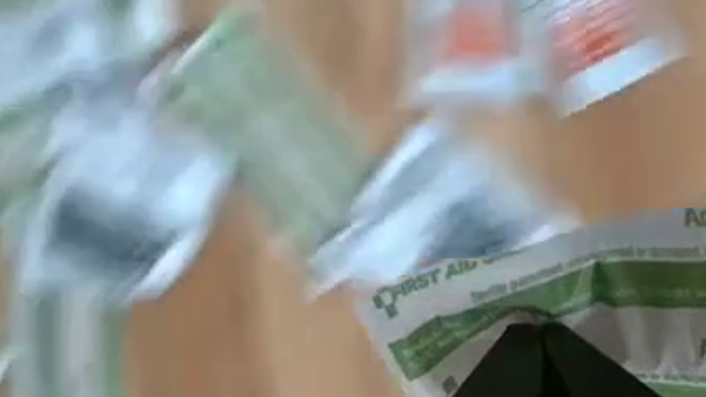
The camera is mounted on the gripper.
Of the two, the spot at pixel column 505, row 141 and the spot at pixel column 59, row 297, the one nearest the camera is the spot at pixel column 505, row 141.
The camera's distance to the spot at pixel column 587, row 99 comes out to 191 mm.
Measured from the camera, the spot at pixel column 343, row 187 is 208 mm away.
